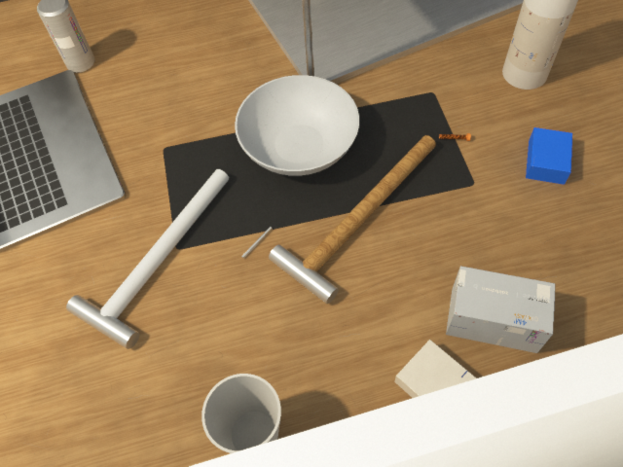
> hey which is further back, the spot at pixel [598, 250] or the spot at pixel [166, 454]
the spot at pixel [598, 250]
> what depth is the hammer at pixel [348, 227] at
around 89.7 cm
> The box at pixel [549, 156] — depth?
around 93.4 cm
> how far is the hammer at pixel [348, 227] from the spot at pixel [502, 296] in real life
around 24.0 cm
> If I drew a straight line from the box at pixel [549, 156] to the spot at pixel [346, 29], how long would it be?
around 43.6 cm
